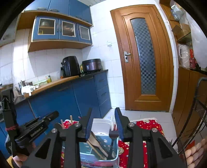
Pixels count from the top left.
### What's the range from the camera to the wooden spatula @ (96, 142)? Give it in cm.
17.2 cm, roughly.

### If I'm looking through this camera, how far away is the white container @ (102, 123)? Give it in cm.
About 33.6 cm.

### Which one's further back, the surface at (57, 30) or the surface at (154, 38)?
The surface at (154, 38) lies farther out.

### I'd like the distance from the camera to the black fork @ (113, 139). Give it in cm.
Around 17.0 cm.

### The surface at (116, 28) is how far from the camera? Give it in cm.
Somewhere near 100.6 cm.

